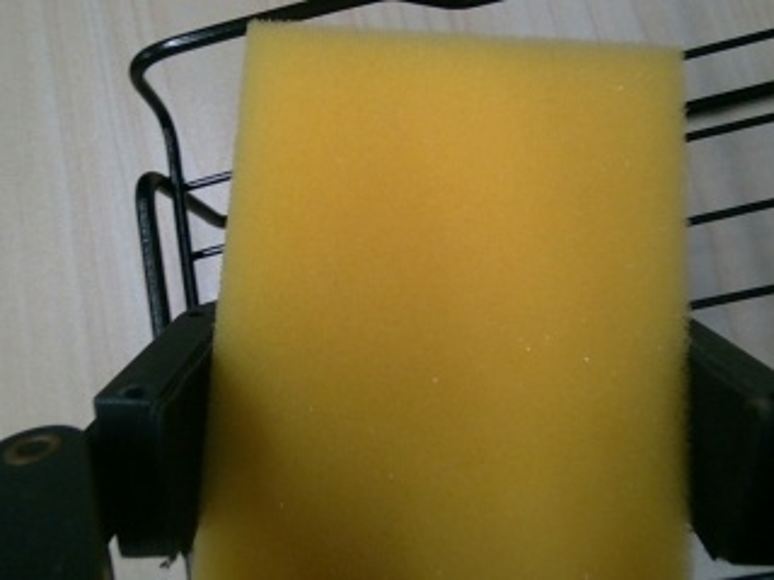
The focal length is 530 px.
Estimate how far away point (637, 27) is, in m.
0.150
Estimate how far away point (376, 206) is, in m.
0.067
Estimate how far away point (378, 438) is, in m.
0.065
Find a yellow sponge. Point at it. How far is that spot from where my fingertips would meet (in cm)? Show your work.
Where the fingertips would meet: pixel (418, 320), depth ≈ 11.2 cm
Yellow sponge: pixel (446, 414), depth ≈ 6.5 cm
Ahead = object depth - fingertip depth = 6.5 - 11.2 = -4.7 cm
Right of the fingertips ≈ 0.0 cm
Down from the fingertips ≈ 0.9 cm
Straight-line distance = √(ahead² + right² + down²) = √((-4.7)² + 0.0² + 0.9²) = 4.8 cm
